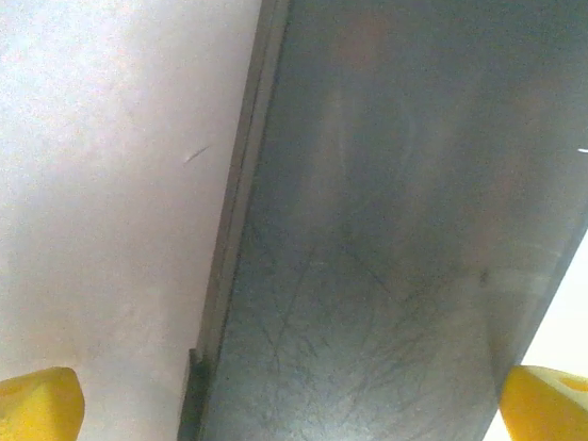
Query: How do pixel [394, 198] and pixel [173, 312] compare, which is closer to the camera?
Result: pixel [394, 198]
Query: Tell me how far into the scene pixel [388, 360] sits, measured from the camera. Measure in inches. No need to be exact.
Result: around 3 inches
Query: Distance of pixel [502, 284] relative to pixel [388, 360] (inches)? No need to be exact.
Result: around 1 inch
